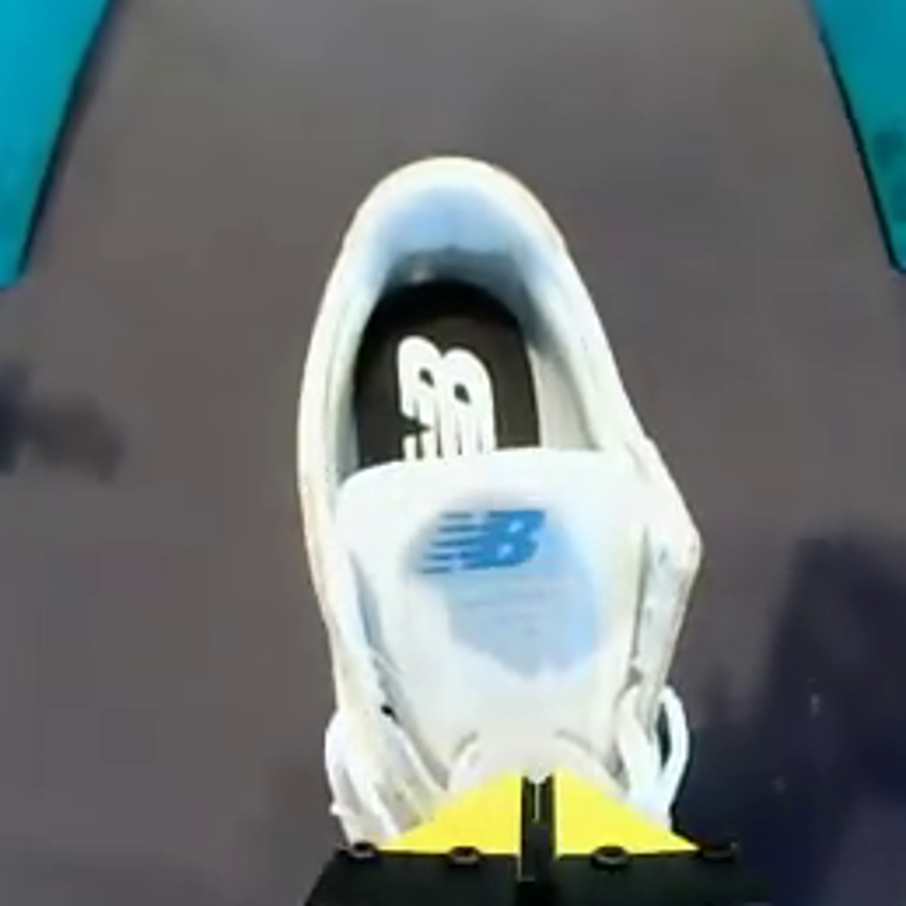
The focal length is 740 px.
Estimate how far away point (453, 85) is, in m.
0.306
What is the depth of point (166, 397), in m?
0.264
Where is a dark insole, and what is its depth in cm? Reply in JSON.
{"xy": [442, 369], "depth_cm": 22.9}
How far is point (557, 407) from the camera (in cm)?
21.8
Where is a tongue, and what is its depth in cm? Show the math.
Pixel: (498, 561)
Edges: (364, 617), (633, 610)
Size in the image = √((633 - 364)² + (617 - 610)²) = 269 px
Actual size ≈ 5.6 cm
Depth = focal length × actual size / size in the image = 740 × 5.6 / 269 = 15.4 cm
